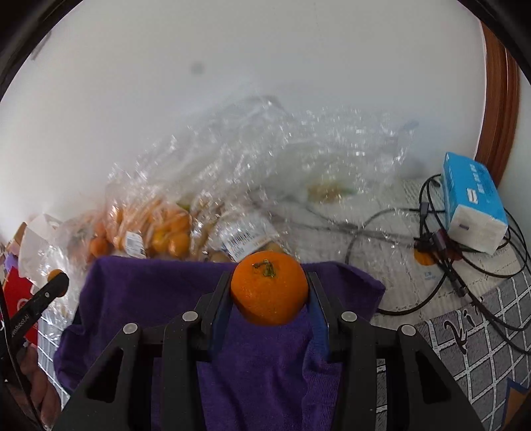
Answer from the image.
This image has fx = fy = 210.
teleop here, will the tangerine near <269, 287> fit between the pads at 0.02 metres open?
a. Yes b. No
b. No
I'd like the distance from the camera to the tangerine near <269, 287>.
a. 0.09 metres b. 0.15 metres
a. 0.09 metres
